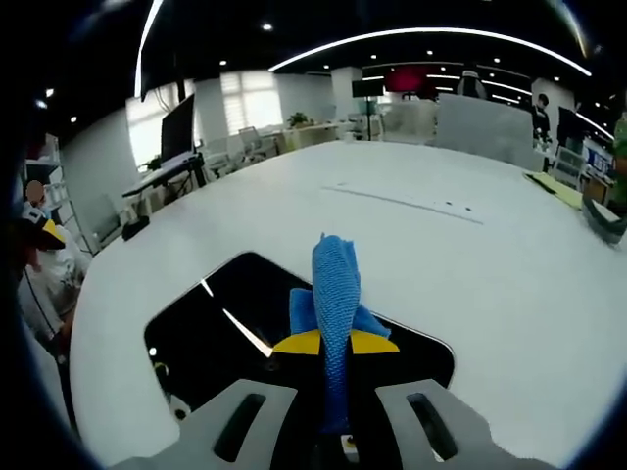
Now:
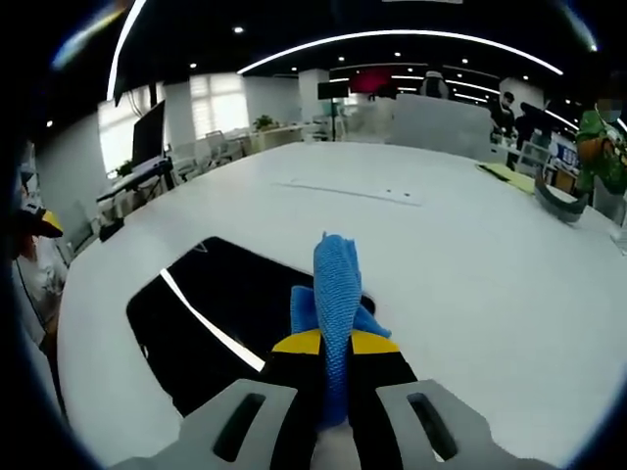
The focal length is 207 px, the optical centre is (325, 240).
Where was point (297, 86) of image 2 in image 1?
[330, 84]
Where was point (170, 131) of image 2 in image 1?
[202, 127]
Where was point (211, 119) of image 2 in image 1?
[243, 116]
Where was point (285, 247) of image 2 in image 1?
hidden
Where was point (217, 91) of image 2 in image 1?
[250, 88]
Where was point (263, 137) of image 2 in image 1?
[297, 134]
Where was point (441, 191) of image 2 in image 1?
[493, 204]
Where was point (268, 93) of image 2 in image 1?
[302, 90]
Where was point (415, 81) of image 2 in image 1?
[451, 81]
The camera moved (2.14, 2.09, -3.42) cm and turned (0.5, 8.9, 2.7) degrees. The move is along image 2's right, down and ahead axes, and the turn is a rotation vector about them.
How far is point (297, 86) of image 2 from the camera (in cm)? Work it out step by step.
In image 1: (330, 84)
Lens distortion: too large to triangulate
Depth by eye ~ 540.0 cm
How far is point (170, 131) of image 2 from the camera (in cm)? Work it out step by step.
In image 1: (202, 127)
Lens distortion: too large to triangulate
Depth by eye ~ 308.5 cm
